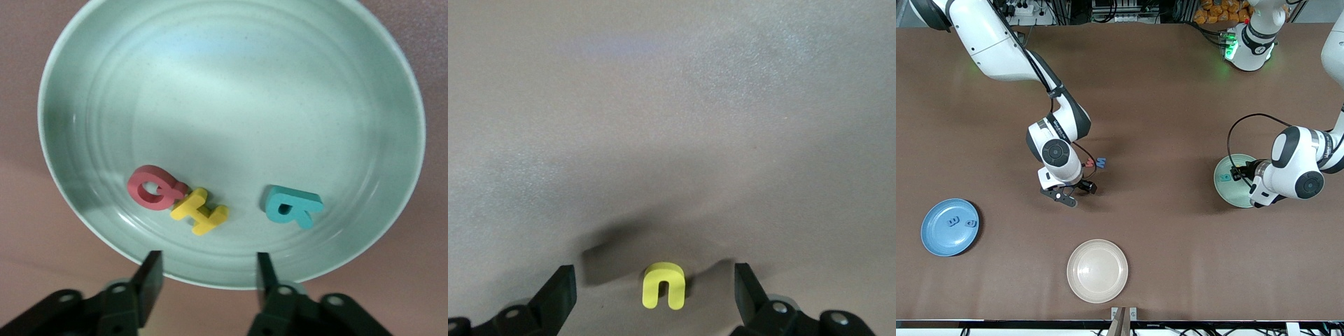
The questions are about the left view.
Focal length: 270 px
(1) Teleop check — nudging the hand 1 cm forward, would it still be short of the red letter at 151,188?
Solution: Yes.
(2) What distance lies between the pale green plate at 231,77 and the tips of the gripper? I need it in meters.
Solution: 0.114 m.
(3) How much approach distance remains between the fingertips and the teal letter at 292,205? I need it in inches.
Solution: 0.5 in.
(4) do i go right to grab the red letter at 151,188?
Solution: No.
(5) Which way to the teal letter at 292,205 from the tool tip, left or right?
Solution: Right.
